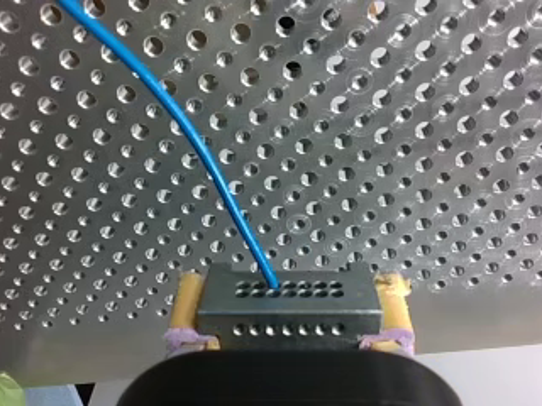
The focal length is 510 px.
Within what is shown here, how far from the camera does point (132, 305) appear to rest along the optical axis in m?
0.33

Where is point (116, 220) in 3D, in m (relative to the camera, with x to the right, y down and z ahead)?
(-0.088, 0.010, 0.293)

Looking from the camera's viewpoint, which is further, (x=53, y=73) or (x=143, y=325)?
(x=143, y=325)

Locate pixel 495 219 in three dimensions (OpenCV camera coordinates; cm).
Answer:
(12.5, 0.9, 28.2)

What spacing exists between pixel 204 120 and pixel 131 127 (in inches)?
1.45

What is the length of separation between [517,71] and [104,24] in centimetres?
18.6

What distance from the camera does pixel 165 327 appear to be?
13.57 inches

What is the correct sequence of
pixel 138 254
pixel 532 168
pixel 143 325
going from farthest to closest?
pixel 143 325
pixel 138 254
pixel 532 168

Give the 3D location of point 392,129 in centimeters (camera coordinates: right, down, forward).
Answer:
(6.0, -3.6, 25.1)

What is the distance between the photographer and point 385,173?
26.8 centimetres

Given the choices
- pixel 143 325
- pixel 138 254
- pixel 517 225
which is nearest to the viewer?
pixel 517 225

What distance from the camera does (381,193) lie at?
0.900 feet

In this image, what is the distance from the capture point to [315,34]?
0.738 ft

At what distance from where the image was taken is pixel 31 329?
351 millimetres

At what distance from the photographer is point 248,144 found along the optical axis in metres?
0.26

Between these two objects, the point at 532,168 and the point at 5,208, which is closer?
the point at 532,168

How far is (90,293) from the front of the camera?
33.0 centimetres

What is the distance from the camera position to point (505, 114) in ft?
0.80

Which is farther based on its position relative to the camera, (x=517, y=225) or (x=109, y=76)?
(x=517, y=225)

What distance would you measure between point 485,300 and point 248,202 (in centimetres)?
16.5

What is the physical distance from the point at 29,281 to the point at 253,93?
7.60 inches

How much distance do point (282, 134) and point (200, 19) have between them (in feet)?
0.22

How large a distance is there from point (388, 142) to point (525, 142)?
6.8 cm
